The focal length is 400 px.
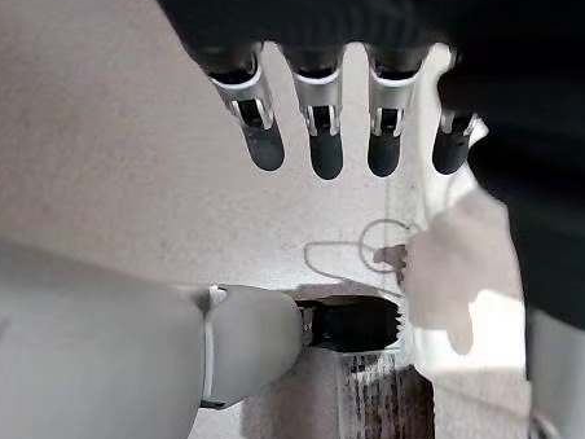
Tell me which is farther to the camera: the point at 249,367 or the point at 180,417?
the point at 249,367

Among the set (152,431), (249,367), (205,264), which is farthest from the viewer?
(205,264)

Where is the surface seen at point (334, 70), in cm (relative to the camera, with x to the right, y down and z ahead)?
(1.6, -5.2, 15.2)

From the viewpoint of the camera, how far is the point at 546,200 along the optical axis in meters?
0.059

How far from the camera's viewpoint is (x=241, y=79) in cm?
13.5

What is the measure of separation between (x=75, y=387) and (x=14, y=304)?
23 millimetres

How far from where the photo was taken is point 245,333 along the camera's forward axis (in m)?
0.239

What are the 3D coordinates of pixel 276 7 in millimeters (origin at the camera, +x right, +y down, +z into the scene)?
(-3, -38, 81)

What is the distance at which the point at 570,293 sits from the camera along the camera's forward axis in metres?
0.062

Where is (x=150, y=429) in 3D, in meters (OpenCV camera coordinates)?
(-0.042, 0.063, 0.119)

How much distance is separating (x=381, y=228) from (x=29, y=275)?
45.1 cm

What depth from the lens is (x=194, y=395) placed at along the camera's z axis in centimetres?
15.7

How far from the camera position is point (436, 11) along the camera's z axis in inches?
2.52

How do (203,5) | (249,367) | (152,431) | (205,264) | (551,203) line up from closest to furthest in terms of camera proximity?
1. (551,203)
2. (203,5)
3. (152,431)
4. (249,367)
5. (205,264)

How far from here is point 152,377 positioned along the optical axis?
0.403ft

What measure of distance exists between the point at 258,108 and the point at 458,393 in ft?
0.728

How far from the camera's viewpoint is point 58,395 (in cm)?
9.3

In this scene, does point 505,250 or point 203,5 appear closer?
point 203,5

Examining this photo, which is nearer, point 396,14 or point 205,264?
point 396,14

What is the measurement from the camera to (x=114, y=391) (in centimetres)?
10.7

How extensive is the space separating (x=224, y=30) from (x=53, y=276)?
0.248ft

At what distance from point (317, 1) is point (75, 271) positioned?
98 millimetres
